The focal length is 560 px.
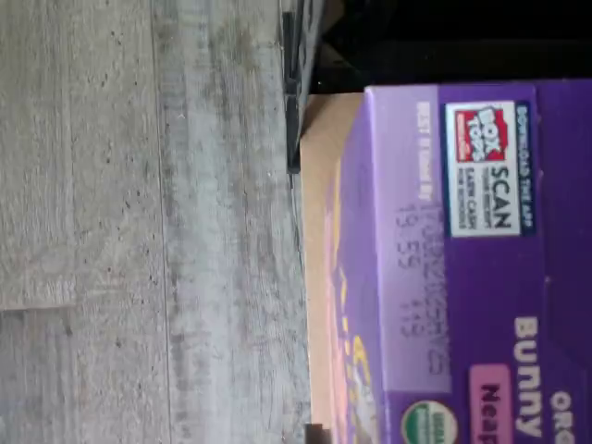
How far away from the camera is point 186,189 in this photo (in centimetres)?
37.1

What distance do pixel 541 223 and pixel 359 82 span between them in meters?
0.202

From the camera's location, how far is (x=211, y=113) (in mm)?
376

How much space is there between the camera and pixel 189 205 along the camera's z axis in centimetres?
37.1

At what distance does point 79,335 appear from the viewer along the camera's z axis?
361 millimetres

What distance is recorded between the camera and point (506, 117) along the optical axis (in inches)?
4.31

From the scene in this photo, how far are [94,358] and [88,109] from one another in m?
0.162

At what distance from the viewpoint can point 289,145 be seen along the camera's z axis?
0.366m

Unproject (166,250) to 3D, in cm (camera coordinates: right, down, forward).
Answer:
(-9.0, 1.2, 36.8)

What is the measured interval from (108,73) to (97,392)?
0.208 metres

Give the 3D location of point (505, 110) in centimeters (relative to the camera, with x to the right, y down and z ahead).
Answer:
(3.9, -2.4, 11.0)

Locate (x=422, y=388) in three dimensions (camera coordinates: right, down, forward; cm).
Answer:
(2.3, 3.0, 10.8)

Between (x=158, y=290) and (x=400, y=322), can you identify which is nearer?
(x=400, y=322)

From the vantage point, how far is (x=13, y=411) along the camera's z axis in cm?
35.5

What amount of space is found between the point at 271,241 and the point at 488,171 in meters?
0.272

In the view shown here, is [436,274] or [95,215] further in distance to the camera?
[95,215]

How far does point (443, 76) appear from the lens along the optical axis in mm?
258

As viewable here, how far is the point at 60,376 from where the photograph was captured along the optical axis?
0.358 meters

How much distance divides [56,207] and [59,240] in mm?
22

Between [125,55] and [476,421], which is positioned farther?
[125,55]

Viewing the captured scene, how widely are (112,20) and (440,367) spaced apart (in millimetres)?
350
